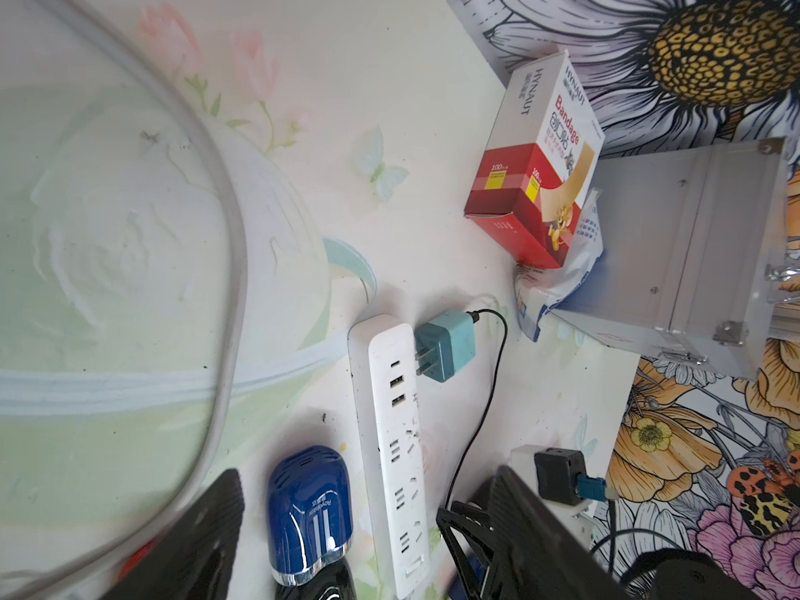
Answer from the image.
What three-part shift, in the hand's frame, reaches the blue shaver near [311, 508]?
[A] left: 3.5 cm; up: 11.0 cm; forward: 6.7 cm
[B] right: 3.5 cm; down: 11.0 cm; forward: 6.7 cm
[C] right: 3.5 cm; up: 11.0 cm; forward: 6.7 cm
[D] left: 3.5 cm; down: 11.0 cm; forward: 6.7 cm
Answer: D
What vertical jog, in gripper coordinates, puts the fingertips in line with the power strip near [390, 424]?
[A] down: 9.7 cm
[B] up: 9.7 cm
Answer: A
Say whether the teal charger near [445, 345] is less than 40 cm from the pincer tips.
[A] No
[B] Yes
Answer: B
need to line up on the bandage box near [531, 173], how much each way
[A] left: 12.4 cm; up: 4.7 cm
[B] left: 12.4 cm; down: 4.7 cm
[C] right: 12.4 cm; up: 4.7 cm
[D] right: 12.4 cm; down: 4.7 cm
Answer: C
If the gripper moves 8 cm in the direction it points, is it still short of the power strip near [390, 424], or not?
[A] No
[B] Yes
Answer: B
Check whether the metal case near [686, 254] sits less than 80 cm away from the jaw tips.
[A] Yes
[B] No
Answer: A
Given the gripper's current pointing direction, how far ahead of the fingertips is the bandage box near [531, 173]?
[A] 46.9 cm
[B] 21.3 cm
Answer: B
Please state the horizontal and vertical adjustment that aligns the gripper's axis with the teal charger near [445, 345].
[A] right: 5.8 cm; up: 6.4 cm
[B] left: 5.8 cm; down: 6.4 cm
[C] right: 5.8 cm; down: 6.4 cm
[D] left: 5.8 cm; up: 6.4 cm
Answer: C
